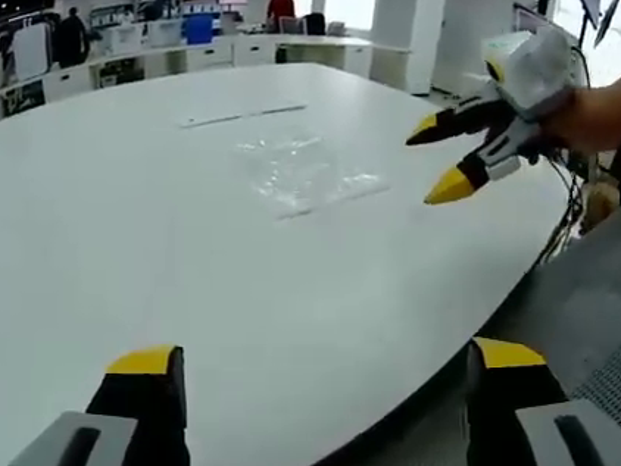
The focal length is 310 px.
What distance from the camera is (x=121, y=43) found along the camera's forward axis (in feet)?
5.594

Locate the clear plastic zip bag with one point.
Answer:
[302, 177]

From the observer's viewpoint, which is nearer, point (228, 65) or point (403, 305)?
point (403, 305)

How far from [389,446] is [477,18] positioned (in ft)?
17.219

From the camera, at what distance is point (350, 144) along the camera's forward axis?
524mm

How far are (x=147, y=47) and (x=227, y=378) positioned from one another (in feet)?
9.138

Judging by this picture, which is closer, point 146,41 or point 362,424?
point 362,424

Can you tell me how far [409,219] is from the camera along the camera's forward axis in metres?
0.360

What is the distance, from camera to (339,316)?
0.808 ft

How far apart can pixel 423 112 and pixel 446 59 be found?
456.2cm

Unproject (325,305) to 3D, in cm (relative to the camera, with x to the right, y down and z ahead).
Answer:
(1.3, 6.0, 25.5)

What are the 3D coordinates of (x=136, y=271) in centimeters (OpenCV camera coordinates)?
(-16.5, 3.9, 26.1)

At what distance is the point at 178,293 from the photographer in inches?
9.81

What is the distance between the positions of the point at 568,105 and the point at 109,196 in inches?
20.90

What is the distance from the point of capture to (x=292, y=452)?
158 millimetres

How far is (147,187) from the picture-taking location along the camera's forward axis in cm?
37.2

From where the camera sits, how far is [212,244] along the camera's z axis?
302 millimetres

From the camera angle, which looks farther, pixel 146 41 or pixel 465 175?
pixel 146 41

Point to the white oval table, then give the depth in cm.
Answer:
(64,247), 26.7 cm
